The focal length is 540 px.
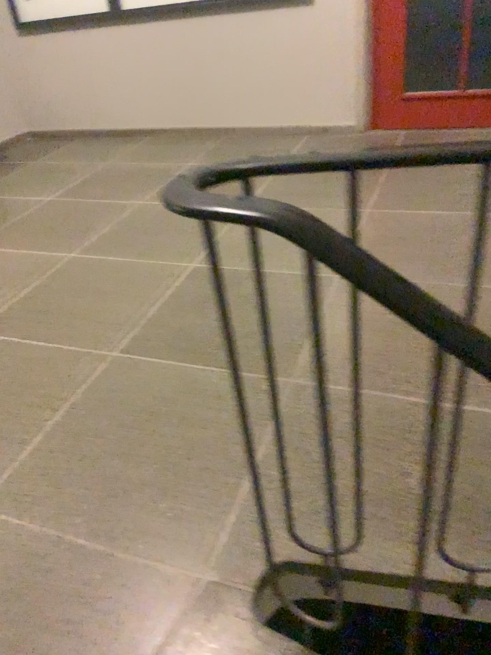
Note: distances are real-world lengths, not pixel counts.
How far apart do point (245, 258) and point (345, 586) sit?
150cm

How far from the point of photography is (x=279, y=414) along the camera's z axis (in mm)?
1592

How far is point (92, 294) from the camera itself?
236 centimetres

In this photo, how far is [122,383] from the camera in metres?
1.82

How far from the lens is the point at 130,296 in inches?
90.7

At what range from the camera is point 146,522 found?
4.42 ft

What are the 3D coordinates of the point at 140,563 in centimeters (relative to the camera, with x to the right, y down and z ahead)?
(-24, 56, 126)

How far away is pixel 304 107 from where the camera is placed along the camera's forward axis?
3924mm

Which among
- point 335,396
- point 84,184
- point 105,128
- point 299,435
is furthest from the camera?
point 105,128

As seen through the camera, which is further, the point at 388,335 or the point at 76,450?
the point at 388,335

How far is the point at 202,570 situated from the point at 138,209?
7.65 feet

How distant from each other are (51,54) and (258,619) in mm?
4569

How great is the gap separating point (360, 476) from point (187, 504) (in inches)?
17.7

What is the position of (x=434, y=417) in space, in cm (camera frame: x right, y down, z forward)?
(54, 27, 154)

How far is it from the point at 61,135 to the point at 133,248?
104 inches

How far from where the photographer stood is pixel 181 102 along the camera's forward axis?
4.25 metres

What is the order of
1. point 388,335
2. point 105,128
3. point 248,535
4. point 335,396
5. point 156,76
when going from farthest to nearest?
point 105,128, point 156,76, point 388,335, point 335,396, point 248,535

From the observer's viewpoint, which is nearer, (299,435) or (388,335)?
(299,435)

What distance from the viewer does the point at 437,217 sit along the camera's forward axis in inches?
102

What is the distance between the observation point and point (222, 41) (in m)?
3.91

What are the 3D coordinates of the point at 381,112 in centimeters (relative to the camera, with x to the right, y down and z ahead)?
(95, -145, 378)

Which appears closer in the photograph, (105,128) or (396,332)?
(396,332)

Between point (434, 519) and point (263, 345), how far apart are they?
67 cm
